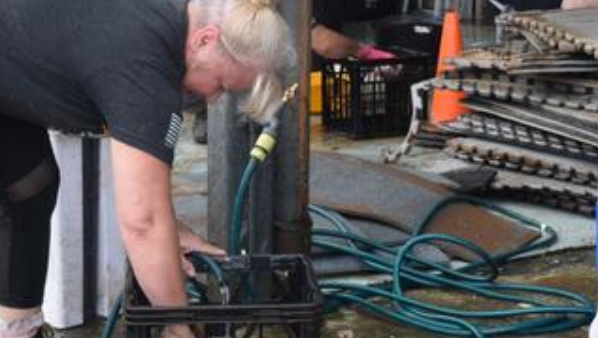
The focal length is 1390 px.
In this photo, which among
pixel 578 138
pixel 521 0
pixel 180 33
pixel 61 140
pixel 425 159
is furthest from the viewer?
pixel 521 0

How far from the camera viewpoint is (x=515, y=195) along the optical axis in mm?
6311

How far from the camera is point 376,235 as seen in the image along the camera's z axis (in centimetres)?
556

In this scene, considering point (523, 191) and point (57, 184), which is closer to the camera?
point (57, 184)

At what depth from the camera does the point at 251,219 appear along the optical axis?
15.9 feet

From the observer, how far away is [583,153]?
6.02m

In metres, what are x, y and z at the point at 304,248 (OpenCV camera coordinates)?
(0.02, 0.28, 4.92)

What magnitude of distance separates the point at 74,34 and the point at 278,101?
1.64ft

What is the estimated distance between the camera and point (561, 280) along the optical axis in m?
5.26

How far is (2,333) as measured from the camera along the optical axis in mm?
3875

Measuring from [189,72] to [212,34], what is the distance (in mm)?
109

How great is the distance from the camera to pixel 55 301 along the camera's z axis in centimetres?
468

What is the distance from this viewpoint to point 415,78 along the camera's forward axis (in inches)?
311

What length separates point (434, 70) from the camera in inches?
324

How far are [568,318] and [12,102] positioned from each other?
2192 millimetres

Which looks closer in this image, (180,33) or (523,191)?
(180,33)

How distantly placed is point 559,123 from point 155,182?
3.27 m

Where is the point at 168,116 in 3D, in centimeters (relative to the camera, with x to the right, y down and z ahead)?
(-30, -12, 316)

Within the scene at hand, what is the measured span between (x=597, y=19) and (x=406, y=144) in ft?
3.88

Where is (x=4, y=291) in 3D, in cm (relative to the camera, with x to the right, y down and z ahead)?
(-82, 34, 383)

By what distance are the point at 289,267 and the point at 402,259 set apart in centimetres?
143

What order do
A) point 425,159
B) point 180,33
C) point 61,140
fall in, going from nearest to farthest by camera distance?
point 180,33
point 61,140
point 425,159

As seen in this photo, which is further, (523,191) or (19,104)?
(523,191)
